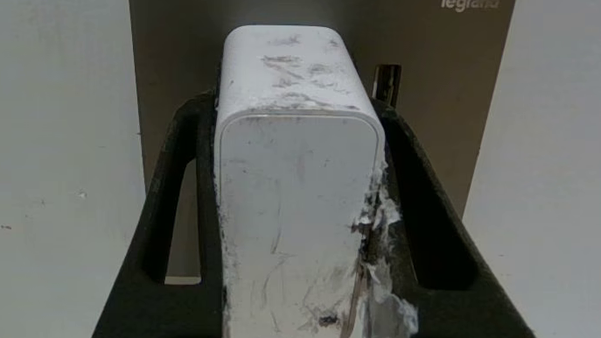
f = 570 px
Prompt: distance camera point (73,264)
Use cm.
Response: That's 17.9 centimeters.

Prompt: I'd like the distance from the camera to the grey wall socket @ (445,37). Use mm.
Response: 142 millimeters or so.

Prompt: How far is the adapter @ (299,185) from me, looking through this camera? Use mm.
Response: The camera is 103 millimeters from the adapter @ (299,185).

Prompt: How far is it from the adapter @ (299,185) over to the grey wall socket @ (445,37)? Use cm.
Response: It comes to 6.3 centimeters.

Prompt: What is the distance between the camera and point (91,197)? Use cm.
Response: I'd say 16.6 centimeters.

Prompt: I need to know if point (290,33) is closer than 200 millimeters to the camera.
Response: Yes

